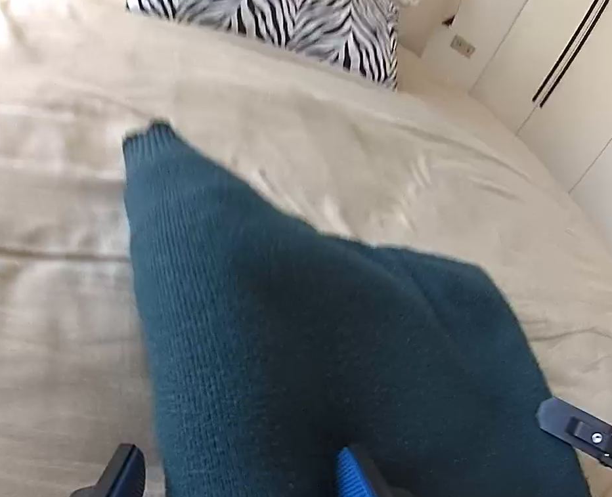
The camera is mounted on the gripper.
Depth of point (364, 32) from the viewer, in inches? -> 31.6
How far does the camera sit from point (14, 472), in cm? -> 9.9
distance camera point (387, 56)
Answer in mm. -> 835
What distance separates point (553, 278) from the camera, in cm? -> 46.1
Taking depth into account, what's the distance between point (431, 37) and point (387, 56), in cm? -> 161.8
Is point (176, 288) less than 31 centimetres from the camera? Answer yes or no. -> Yes
